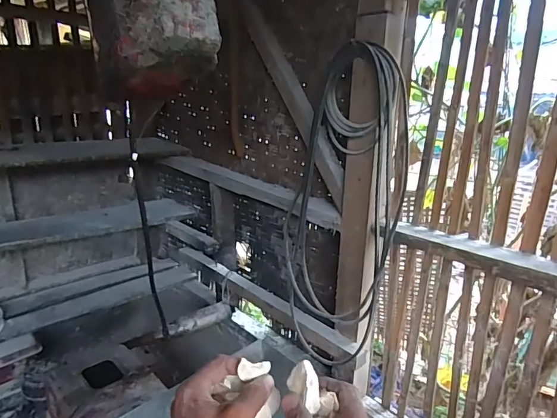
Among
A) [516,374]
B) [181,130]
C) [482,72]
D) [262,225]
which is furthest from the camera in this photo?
[181,130]

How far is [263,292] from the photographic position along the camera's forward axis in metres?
1.49

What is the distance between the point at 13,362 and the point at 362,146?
150.2 centimetres

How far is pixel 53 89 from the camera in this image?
64.30 inches

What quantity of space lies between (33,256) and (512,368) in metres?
1.84

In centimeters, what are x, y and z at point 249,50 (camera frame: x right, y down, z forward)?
(-9.1, -50.0, 130.0)

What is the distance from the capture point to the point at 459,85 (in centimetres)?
92.7

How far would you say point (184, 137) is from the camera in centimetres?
176.2

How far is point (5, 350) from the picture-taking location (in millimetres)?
1481

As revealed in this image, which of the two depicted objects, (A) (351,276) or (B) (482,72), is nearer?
(B) (482,72)

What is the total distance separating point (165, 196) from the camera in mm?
2023

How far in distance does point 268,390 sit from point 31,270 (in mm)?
1823

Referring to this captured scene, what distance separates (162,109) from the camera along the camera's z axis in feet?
6.23

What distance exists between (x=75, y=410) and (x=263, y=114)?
1.00 m

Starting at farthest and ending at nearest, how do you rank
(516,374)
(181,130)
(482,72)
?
(181,130)
(516,374)
(482,72)

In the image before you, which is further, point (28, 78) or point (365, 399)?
point (28, 78)

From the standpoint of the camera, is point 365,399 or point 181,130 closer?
point 365,399

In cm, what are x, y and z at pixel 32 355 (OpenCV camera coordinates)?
(-95.1, 56.5, 159.4)

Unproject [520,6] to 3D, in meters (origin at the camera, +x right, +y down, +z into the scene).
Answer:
(0.478, -0.399, 0.812)

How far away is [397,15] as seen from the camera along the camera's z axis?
0.94 metres

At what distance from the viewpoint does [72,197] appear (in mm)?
1869

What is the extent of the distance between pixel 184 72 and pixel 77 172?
4.624 ft

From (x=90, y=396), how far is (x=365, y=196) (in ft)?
2.85
